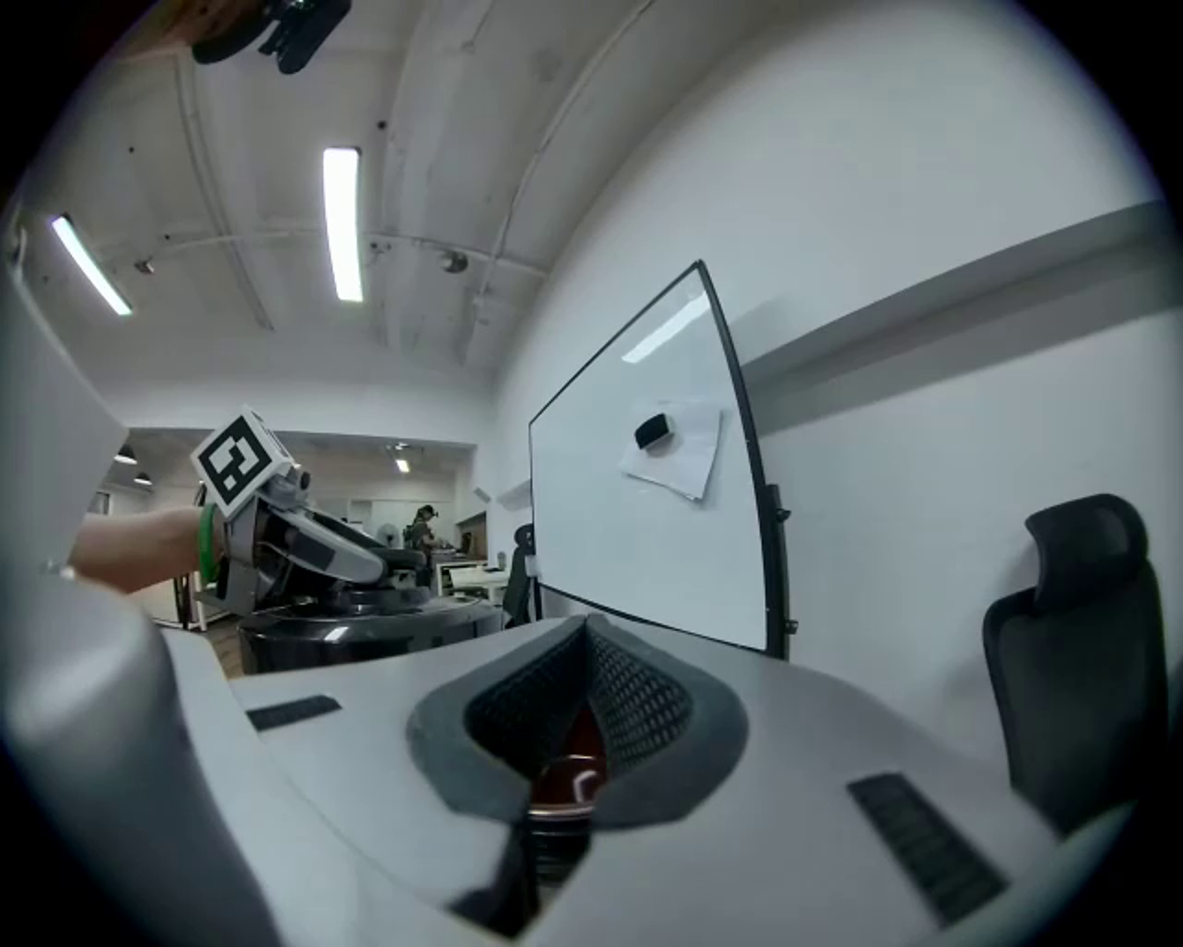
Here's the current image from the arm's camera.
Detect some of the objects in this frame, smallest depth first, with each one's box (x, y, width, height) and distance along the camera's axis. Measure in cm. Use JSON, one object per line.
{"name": "fluorescent ceiling light", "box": [623, 292, 87, 72], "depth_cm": 57.1}
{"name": "white paper sheet", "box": [619, 400, 104, 101], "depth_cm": 61.7}
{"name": "black whiteboard eraser", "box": [634, 412, 39, 37], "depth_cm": 66.6}
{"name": "whiteboard", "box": [531, 263, 253, 392], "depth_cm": 87.1}
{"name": "black office chair", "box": [503, 523, 31, 106], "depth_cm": 163.3}

